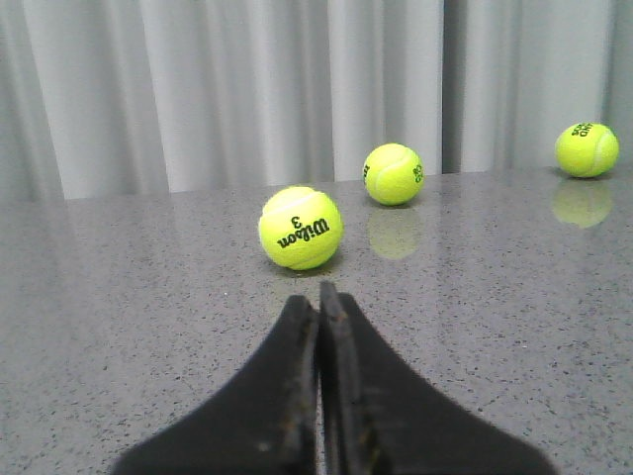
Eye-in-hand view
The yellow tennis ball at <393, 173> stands 6.0 cm high.
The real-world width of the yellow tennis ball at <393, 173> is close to 6.5 cm.
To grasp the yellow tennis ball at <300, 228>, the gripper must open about 6.5 cm.
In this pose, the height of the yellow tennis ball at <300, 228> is 6.3 cm.
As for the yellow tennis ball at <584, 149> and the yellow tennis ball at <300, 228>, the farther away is the yellow tennis ball at <584, 149>.
